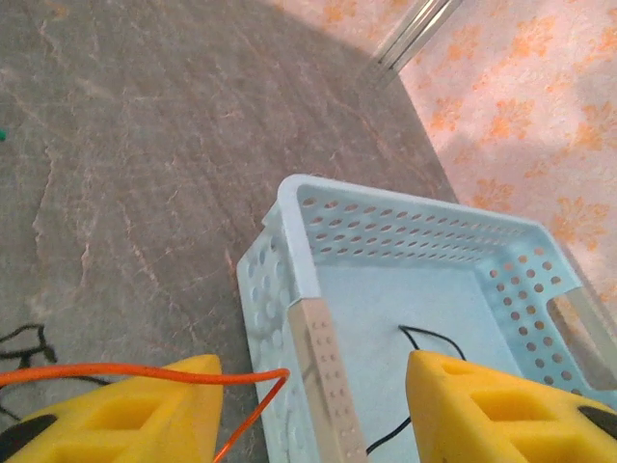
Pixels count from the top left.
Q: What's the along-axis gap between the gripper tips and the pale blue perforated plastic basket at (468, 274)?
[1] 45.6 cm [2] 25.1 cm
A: 2
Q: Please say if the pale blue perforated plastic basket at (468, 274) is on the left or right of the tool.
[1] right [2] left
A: 1
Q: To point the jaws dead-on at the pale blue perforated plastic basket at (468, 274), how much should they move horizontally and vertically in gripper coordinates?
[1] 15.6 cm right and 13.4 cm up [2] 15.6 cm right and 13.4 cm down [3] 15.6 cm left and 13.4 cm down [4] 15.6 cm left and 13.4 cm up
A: 2
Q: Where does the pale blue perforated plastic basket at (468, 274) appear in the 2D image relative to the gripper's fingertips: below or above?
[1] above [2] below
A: 1
